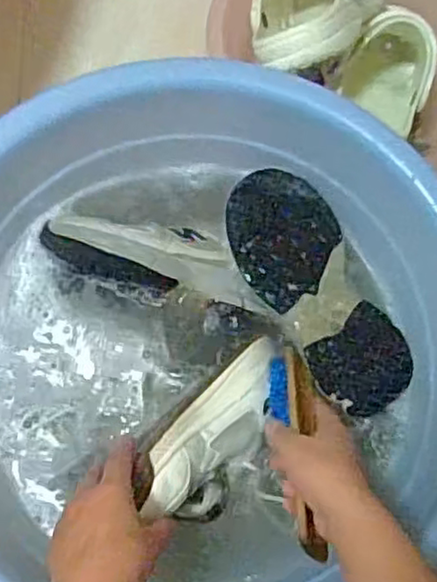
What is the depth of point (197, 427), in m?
0.60
